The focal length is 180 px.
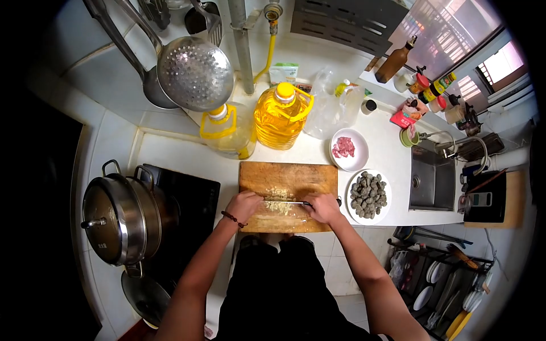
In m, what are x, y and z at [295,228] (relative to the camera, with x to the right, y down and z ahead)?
(0.071, 0.243, 0.655)

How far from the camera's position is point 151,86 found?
218mm

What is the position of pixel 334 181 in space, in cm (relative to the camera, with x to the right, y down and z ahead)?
(23.1, 6.1, 68.3)

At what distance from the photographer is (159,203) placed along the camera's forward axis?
447 mm

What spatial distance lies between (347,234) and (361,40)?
1.769 feet

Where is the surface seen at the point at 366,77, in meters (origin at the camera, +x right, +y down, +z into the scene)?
(0.389, -0.387, 0.618)

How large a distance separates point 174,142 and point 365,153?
828 millimetres

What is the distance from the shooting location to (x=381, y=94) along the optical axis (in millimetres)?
744

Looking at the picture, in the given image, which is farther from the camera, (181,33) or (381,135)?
(381,135)

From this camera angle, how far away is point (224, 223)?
0.461 meters

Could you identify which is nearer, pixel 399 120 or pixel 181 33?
pixel 181 33

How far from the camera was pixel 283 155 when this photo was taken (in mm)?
703

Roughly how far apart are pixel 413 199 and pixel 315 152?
91.3cm

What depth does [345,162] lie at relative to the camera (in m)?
0.691

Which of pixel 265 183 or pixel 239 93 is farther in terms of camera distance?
pixel 239 93

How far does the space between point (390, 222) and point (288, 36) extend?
2.955 feet

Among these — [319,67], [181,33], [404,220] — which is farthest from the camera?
[404,220]

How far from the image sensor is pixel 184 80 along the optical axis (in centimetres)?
24.7

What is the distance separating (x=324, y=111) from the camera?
2.024 ft

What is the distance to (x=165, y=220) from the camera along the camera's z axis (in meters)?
0.439

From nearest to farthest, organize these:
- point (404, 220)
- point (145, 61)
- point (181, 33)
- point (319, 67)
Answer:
point (145, 61) < point (181, 33) < point (319, 67) < point (404, 220)

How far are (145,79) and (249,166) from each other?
499 mm

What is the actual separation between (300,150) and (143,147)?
771mm
